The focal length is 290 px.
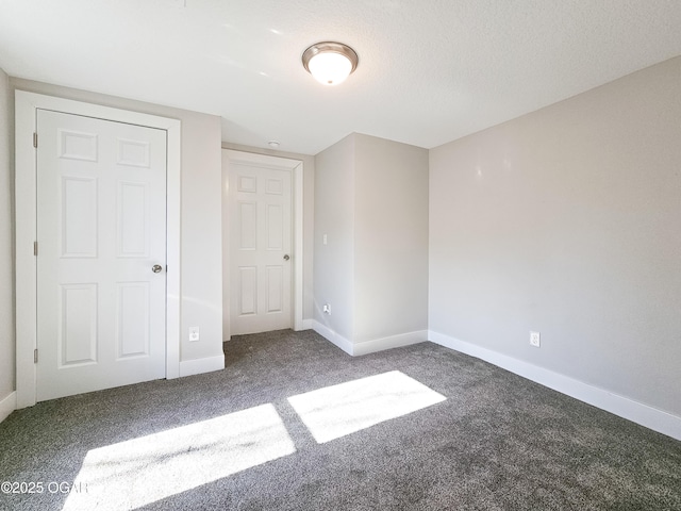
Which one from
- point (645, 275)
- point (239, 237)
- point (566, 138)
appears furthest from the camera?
point (239, 237)

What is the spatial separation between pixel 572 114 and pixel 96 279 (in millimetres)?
3883

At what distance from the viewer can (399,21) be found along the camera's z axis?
1529mm

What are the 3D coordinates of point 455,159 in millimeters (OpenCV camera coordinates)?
(1264, -1055, 3227)

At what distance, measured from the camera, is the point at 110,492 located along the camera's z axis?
136 cm

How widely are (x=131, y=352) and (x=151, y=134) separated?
181cm

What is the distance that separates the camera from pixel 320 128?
2.95 meters

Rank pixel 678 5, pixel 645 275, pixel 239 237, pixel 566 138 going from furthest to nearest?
pixel 239 237 > pixel 566 138 > pixel 645 275 > pixel 678 5

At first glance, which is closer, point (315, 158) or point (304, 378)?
point (304, 378)

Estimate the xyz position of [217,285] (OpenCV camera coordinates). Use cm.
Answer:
(-113, 28, 270)

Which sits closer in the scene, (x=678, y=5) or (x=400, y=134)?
(x=678, y=5)

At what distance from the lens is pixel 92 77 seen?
81.4 inches

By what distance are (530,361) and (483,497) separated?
158 centimetres

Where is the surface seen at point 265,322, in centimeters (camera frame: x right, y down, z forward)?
(-99, 88, 388)

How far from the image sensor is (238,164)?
3615 millimetres

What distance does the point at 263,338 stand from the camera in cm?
361

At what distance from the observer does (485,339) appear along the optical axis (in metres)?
2.94

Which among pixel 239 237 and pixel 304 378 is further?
pixel 239 237

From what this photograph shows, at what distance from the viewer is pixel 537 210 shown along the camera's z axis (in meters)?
2.50

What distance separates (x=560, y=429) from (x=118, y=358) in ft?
10.6

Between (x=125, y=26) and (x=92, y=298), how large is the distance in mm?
1876

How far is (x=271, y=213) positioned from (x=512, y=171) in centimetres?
274

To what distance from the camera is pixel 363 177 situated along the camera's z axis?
10.2ft
